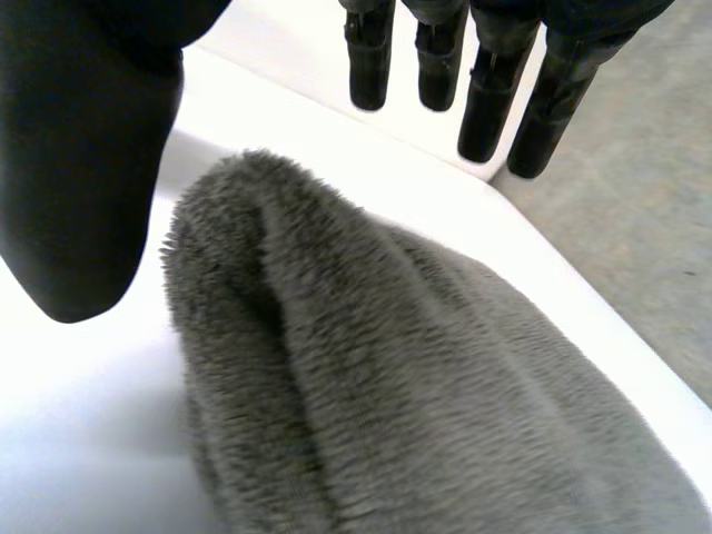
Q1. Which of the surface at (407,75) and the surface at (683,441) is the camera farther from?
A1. the surface at (407,75)

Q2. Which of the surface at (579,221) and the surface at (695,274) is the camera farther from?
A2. the surface at (579,221)

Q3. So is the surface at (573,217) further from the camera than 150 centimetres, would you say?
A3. no

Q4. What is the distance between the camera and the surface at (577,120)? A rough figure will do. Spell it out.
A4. seventy-three centimetres

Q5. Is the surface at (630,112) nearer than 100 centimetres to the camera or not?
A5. yes

